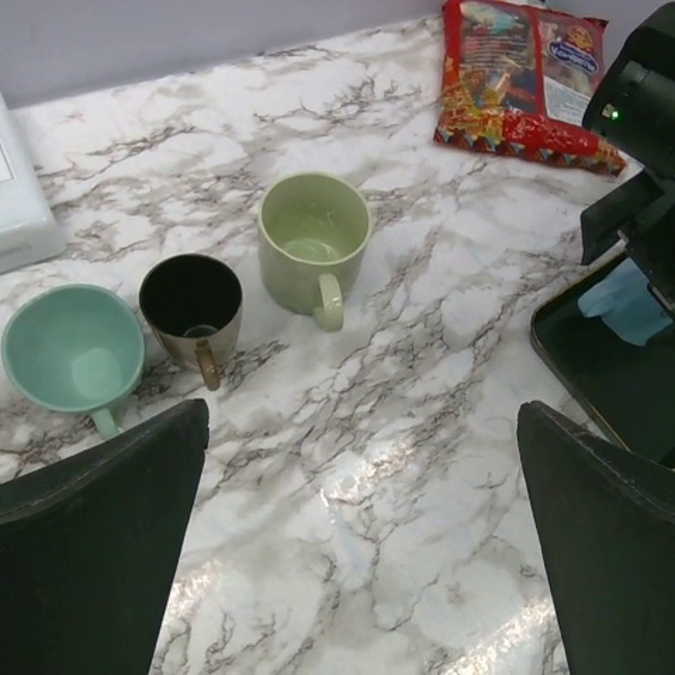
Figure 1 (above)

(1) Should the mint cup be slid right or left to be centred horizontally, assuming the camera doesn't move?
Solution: right
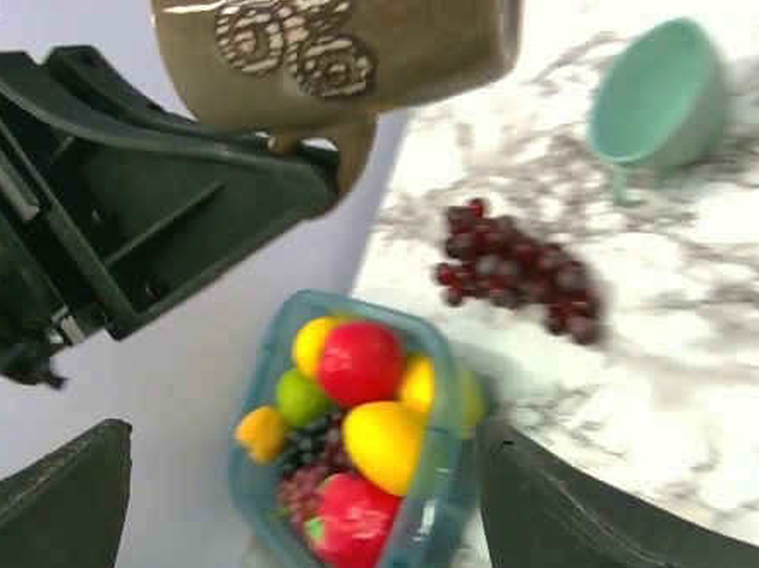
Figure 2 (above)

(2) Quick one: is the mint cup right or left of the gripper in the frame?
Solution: right
